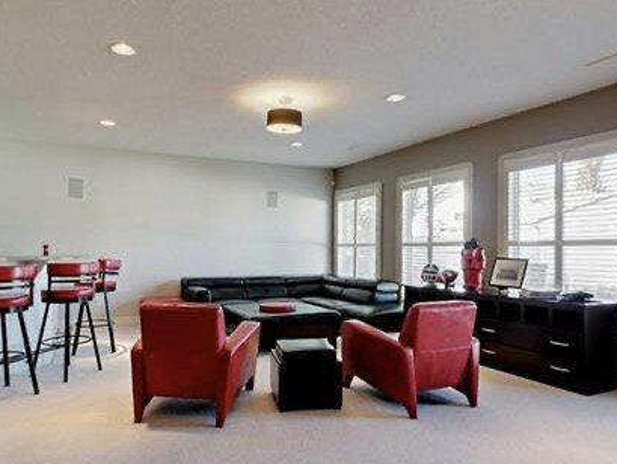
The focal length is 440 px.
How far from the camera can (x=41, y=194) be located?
588cm

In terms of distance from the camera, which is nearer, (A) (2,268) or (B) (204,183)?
(A) (2,268)

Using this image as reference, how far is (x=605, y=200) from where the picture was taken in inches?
169

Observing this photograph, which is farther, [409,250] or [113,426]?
[409,250]

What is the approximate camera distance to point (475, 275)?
16.5 ft

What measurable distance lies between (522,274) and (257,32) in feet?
11.6

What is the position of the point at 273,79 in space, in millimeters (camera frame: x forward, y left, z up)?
(3794, 314, 1318)

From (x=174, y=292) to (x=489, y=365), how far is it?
178 inches

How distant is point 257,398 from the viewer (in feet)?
11.1

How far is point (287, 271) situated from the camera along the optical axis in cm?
766

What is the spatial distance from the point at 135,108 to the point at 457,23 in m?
3.19

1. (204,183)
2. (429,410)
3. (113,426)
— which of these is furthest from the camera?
(204,183)

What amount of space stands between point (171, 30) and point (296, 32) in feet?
2.78

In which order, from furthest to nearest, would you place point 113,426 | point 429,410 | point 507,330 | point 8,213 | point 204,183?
point 204,183, point 8,213, point 507,330, point 429,410, point 113,426

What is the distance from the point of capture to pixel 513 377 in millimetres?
4239

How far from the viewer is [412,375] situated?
10.2ft

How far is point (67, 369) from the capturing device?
370 cm

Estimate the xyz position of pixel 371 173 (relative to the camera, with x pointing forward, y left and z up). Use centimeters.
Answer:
(723, -100, 95)

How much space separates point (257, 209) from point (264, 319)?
2.99 meters

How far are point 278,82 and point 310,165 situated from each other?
3.97 m

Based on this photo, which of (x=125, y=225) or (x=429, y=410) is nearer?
(x=429, y=410)

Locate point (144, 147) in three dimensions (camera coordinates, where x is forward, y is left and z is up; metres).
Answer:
(6.24, 2.44, 1.25)

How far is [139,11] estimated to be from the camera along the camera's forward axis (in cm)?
266
